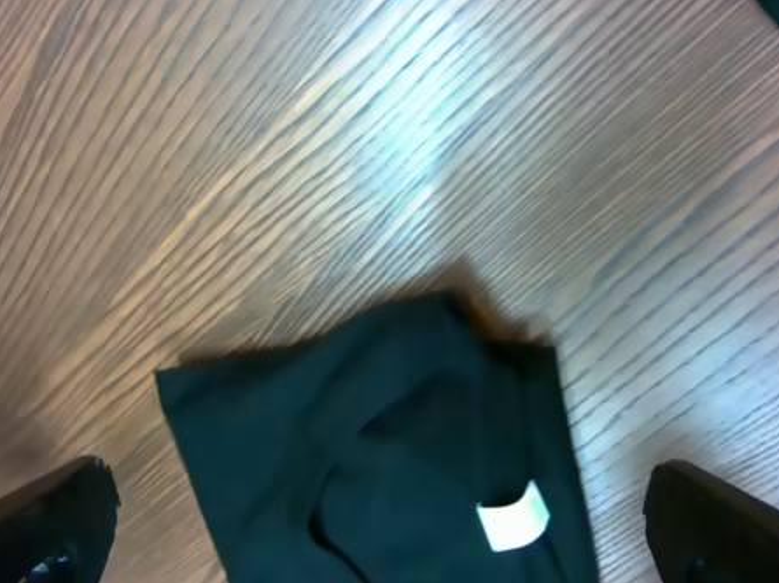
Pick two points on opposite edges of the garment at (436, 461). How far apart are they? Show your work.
True size ≈ 21.4 cm
Edge pixels: (202, 509), (569, 434)
Size in pixels = √((569 - 202)² + (509 - 434)²) = 375 px
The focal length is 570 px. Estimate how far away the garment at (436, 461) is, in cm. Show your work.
Distance from the camera = focal length × true size / size in pixels = 570 × 21.4 / 375 = 32.5 cm
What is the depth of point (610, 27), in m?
0.245
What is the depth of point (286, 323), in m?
0.319
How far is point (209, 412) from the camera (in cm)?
31.4
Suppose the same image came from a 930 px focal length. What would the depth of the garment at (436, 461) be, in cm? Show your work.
Distance from the camera = focal length × true size / size in pixels = 930 × 21.4 / 375 = 53.1 cm
